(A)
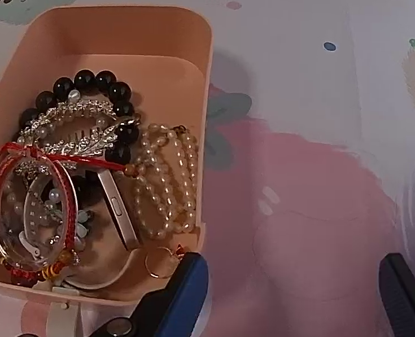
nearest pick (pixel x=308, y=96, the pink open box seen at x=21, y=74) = the pink open box seen at x=21, y=74
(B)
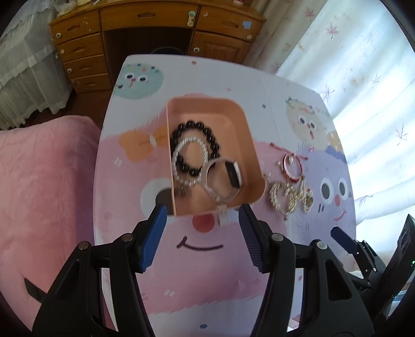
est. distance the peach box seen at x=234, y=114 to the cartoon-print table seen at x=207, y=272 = 0.270 m
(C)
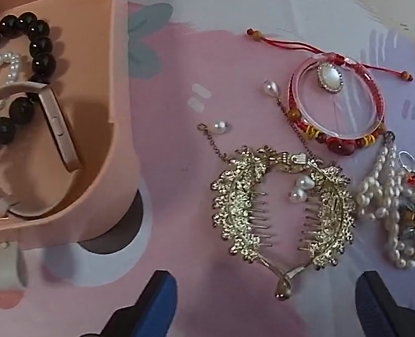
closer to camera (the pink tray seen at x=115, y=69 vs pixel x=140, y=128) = the pink tray seen at x=115, y=69
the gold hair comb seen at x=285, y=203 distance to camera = 0.165 m
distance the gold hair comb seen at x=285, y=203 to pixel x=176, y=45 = 0.114 m
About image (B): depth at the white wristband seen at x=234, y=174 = 0.234 m
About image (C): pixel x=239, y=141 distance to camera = 0.176 m
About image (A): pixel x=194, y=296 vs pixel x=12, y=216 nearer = pixel x=194, y=296
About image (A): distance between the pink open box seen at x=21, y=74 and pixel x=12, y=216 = 0.089 m
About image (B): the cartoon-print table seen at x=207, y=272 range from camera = 0.202 m
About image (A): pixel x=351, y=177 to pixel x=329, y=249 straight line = 0.052 m
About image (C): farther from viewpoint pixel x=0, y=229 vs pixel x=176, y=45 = pixel x=176, y=45
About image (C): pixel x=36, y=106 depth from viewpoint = 0.178 m
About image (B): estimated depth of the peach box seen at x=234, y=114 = 0.274 m
